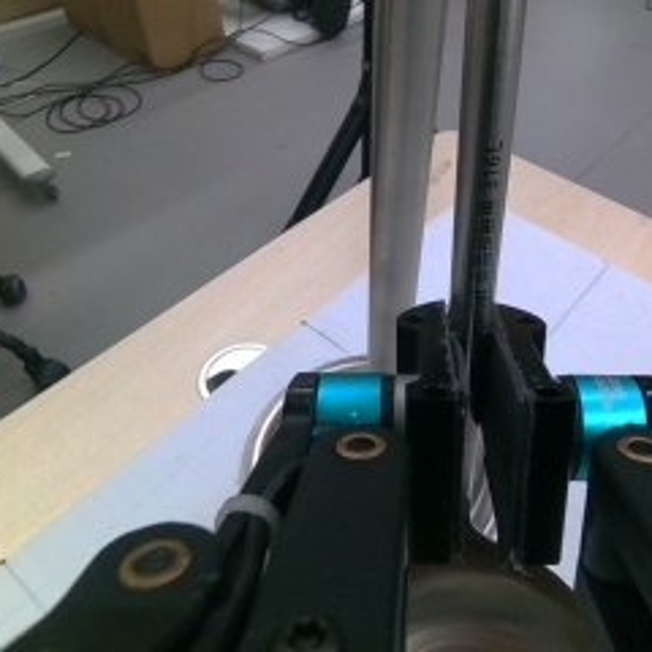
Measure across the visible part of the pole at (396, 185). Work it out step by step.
Actual span: about 1.7 cm
Endpoints: (372, 185), (429, 186)
Span in the image = sqrt((429 - 372)^2 + (186 - 185)^2) = 57 px
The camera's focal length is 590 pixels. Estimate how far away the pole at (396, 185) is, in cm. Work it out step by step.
Distance from the camera = focal length * actual span / span in the image = 590 * 1.7 / 57 = 17.6 cm
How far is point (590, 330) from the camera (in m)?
0.401
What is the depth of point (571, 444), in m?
0.080
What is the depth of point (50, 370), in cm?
108.2
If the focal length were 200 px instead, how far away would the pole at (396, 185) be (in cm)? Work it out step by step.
Distance from the camera = focal length * actual span / span in the image = 200 * 1.7 / 57 = 6.0 cm
